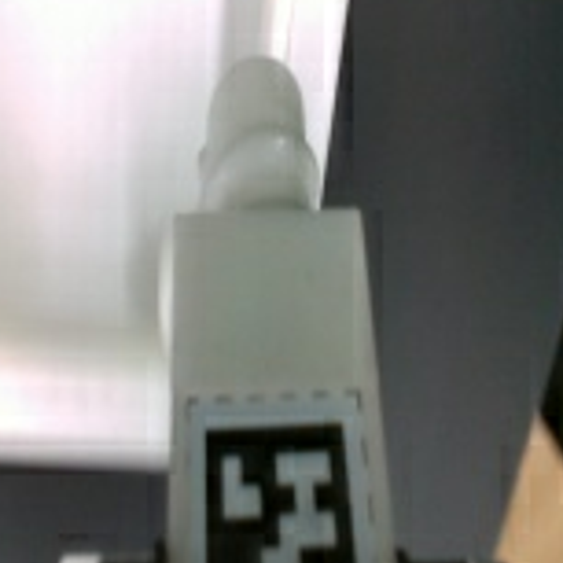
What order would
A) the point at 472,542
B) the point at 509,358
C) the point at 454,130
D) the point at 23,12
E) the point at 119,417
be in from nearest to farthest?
the point at 23,12 → the point at 119,417 → the point at 454,130 → the point at 509,358 → the point at 472,542

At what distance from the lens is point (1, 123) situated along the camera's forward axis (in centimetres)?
23.1

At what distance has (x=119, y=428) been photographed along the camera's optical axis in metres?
0.254

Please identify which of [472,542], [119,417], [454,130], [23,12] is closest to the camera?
[23,12]

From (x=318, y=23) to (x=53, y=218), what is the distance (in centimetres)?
12.2

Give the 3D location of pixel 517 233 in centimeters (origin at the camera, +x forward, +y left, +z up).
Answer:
(30.0, -11.7, 1.3)

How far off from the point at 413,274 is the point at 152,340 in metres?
0.131

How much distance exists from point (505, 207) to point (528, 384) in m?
0.068

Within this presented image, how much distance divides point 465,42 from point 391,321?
0.083m

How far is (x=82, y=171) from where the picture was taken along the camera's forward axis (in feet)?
0.798

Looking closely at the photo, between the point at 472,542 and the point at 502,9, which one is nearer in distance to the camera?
the point at 502,9

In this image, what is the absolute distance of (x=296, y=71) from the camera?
222mm

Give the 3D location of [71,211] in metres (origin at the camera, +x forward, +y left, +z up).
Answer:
(0.247, 0.091, 0.017)

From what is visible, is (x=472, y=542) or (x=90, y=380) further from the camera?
(x=472, y=542)

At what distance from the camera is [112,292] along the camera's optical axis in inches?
10.22

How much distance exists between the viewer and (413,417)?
32.0cm

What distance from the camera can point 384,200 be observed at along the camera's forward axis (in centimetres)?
27.9

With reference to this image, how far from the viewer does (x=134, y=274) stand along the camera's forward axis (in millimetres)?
260

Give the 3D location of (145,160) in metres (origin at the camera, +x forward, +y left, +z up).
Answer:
(0.248, 0.059, 0.030)

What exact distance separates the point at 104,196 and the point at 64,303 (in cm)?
3.3

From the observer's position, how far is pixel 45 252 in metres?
0.249

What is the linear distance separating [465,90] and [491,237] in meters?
0.049

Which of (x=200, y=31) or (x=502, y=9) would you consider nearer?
(x=200, y=31)
